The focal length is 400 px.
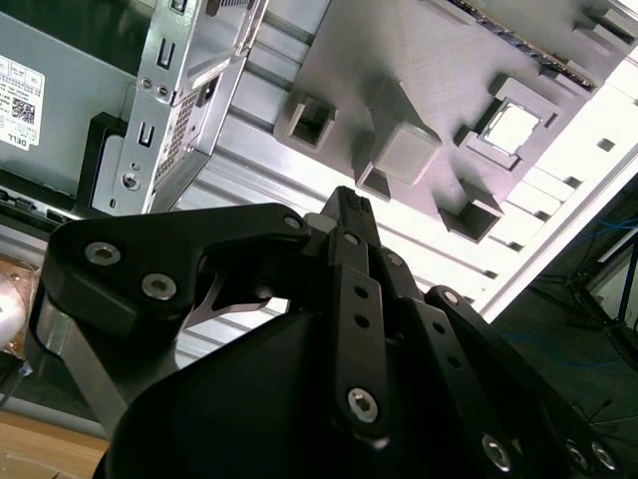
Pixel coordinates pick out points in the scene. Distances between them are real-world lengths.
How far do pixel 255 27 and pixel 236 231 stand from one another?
250mm

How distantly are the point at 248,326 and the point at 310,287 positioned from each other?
387 millimetres

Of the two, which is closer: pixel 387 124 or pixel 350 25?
pixel 387 124

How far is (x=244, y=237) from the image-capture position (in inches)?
3.97

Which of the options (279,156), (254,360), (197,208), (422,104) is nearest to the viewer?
(254,360)

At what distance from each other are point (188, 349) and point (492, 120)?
1.410ft

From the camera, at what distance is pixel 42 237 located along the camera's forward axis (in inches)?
8.44

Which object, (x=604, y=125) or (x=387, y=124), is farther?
(x=604, y=125)

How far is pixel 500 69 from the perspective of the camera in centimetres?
30.8

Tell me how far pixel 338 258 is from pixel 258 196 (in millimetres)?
288

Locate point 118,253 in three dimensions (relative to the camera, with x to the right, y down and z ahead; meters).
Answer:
(-0.039, 0.003, 0.077)

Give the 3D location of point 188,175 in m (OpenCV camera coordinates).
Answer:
(-0.102, -0.049, 0.311)

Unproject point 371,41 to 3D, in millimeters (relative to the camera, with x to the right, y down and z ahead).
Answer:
(41, -151, 303)

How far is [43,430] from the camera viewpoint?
84.3 cm

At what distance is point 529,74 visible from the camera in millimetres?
309

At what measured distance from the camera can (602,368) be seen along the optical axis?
168.1 cm

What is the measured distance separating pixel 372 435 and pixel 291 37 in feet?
1.03

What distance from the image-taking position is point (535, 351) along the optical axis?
1630 mm

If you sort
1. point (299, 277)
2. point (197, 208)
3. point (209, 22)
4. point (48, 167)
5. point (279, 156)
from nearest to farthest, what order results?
1. point (299, 277)
2. point (209, 22)
3. point (48, 167)
4. point (279, 156)
5. point (197, 208)

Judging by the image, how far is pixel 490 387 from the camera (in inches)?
3.88

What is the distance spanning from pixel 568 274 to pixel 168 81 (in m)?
1.54

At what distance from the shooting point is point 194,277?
0.265ft

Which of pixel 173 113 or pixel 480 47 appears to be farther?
pixel 480 47
